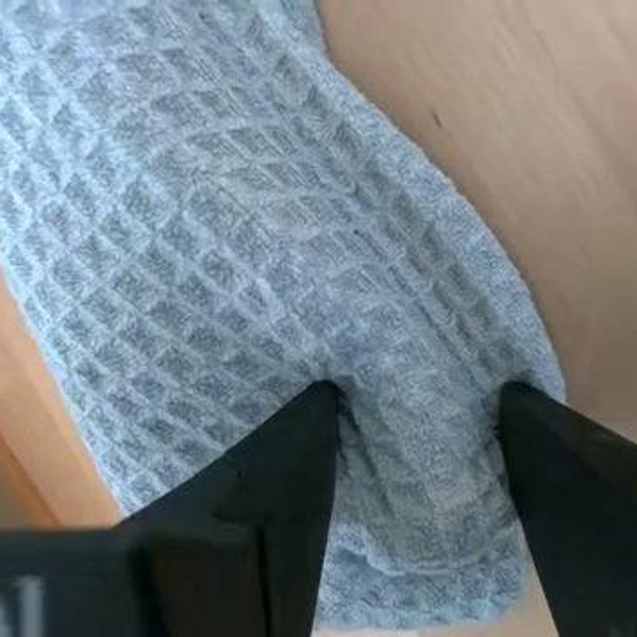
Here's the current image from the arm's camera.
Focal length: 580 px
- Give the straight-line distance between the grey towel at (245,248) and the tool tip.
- 1.8 inches
